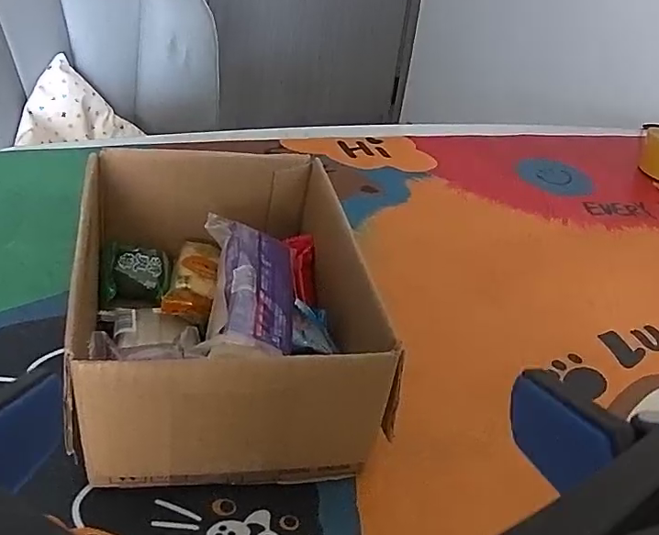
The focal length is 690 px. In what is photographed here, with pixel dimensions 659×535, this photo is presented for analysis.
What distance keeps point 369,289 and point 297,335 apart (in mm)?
48

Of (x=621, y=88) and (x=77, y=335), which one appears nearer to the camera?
(x=77, y=335)

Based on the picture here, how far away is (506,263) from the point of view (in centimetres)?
58.7

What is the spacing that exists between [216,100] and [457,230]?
642 millimetres

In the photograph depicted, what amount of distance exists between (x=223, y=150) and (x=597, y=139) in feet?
1.67

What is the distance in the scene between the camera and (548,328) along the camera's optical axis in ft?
1.70

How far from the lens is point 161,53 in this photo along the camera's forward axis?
1.07 meters

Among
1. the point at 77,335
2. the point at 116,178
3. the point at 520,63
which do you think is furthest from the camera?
the point at 520,63

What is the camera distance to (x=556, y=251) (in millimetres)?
615

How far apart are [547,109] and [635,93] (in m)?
0.32

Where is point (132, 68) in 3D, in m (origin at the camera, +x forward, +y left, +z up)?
(1.064, 0.324, 0.327)

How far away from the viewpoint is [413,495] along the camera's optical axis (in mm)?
372

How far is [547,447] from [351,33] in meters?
2.24

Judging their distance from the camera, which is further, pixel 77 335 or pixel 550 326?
pixel 550 326

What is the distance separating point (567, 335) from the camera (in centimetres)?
51.2

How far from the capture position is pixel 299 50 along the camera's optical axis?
2.18 metres

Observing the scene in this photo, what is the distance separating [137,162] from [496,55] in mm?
1577

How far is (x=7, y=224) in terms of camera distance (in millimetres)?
530

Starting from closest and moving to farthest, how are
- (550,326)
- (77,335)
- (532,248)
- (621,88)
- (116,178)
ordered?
1. (77,335)
2. (116,178)
3. (550,326)
4. (532,248)
5. (621,88)

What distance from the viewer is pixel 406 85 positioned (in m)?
2.37

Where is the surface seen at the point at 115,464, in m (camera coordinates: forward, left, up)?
(0.323, 0.106, -0.101)

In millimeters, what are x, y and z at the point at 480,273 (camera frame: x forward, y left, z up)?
(566, -127, -6)
